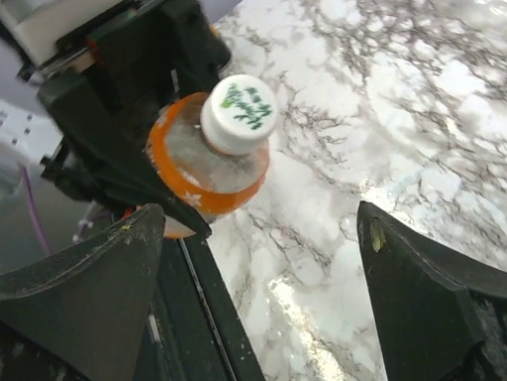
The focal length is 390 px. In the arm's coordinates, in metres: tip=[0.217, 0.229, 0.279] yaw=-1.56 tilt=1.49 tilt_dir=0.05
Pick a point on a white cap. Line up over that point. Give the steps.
White cap: at (240, 111)
Going straight down, the gripper lands at: (396, 337)
Gap right in the picture ≈ -0.003 m
Gap up in the picture ≈ 0.041 m
Picture right, in the arm's axes = (cos(yaw), sin(yaw)) = (cos(-1.56), sin(-1.56)) = (0.011, -1.000)
Picture up, in the arm's axes = (-sin(yaw), cos(yaw)) = (1.000, 0.011)
Move = gap right × picture right + gap up × picture up = -0.003 × (0.011, -1.000) + 0.041 × (1.000, 0.011) = (0.041, 0.003) m
Target = tip + move = (0.217, 0.229) + (0.041, 0.003) = (0.258, 0.232) m
Length of the move = √(0.041² + 0.003²) = 0.041 m
Lined up before the move (within 0.02 m)? 0.041 ≥ 0.02, so no
